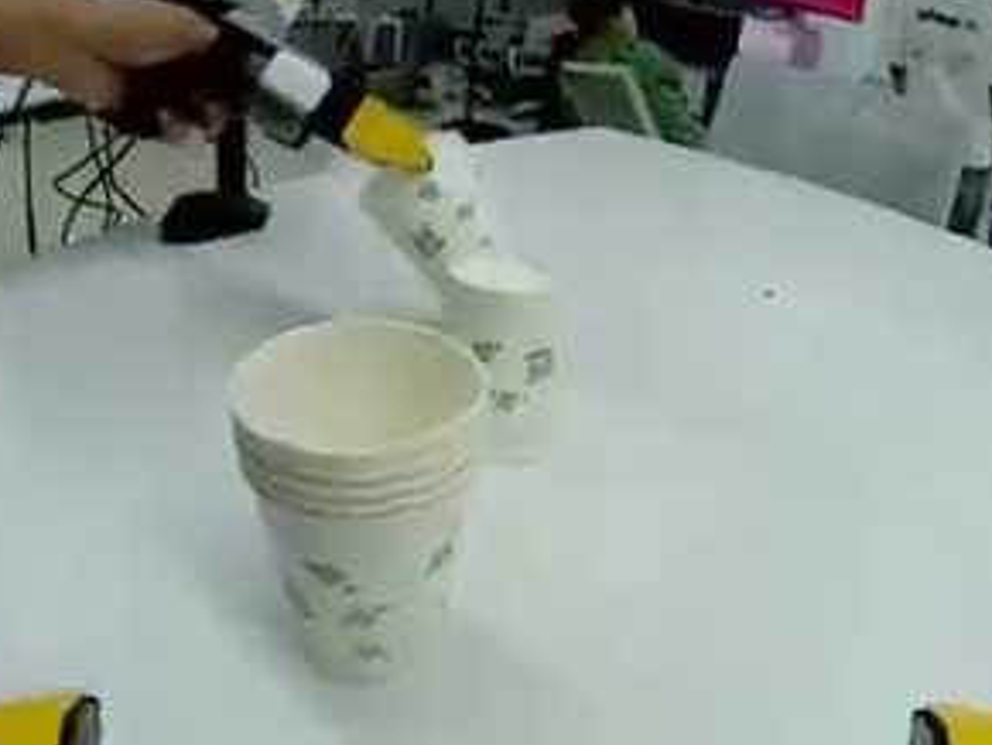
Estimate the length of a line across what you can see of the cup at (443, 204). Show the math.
Actual span ≈ 5.7 cm
Edges: (390, 241), (477, 181)
Apparent span = sqrt((477 - 390)^2 + (241 - 181)^2) = 106 px
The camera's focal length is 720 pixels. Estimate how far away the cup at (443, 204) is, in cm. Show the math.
Distance = focal length * actual span / apparent span = 720 * 5.7 / 106 = 38.7 cm
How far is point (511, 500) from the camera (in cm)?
32.5
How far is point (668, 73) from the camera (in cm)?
197.8
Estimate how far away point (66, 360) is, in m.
0.391
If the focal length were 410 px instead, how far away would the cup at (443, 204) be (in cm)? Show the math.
Distance = focal length * actual span / apparent span = 410 * 5.7 / 106 = 22.0 cm
